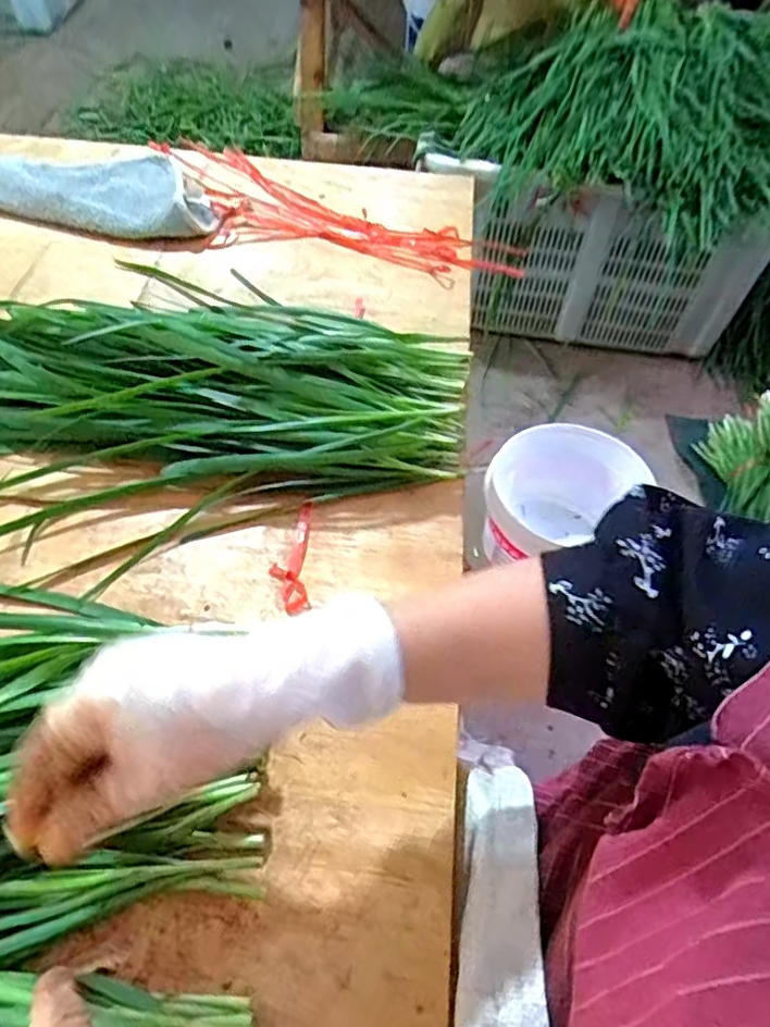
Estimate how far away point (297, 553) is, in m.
0.45
